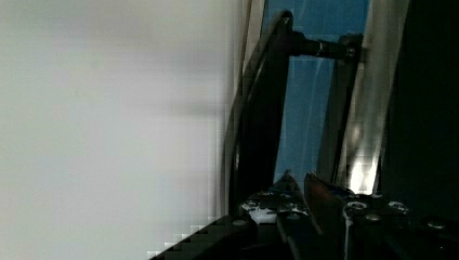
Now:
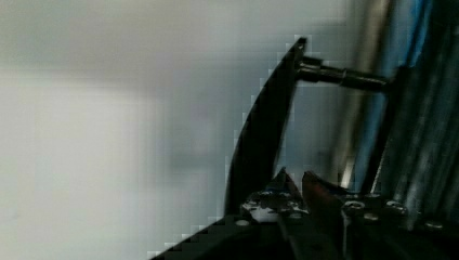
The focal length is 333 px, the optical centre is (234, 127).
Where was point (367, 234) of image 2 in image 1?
on the gripper
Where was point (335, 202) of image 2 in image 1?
on the gripper
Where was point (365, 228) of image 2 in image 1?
on the gripper
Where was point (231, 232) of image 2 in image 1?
on the gripper
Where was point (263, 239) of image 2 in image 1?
on the gripper
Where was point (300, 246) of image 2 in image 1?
on the gripper
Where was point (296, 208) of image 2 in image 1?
on the gripper
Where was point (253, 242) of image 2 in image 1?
on the gripper
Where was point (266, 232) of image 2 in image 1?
on the gripper
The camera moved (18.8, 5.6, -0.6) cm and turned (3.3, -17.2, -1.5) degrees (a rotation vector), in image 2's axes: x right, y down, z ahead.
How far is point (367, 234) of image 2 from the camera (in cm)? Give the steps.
Same point in image 1: it moves with the camera, so can't triangulate
Depth by eye ≈ 11.6 cm
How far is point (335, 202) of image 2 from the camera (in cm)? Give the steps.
Same point in image 1: it moves with the camera, so can't triangulate
Depth by eye ≈ 13.6 cm
